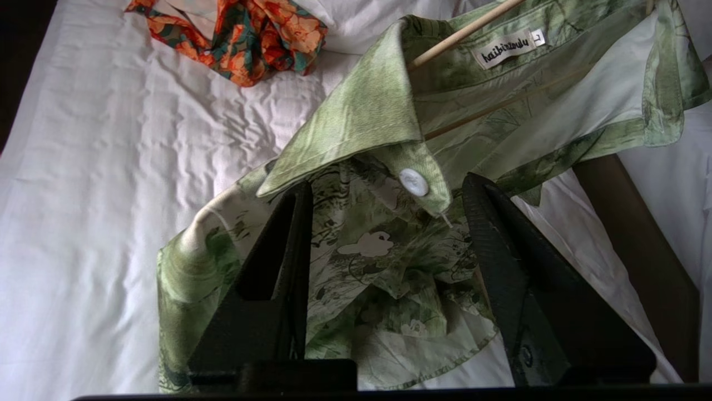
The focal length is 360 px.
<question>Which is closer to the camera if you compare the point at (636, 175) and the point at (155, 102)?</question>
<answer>The point at (155, 102)</answer>
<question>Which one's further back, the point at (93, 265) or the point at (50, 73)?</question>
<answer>The point at (50, 73)</answer>
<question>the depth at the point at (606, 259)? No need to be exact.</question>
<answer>711 millimeters</answer>
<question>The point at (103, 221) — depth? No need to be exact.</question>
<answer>576 millimeters</answer>
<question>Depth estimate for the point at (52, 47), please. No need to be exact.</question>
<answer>734 millimeters</answer>
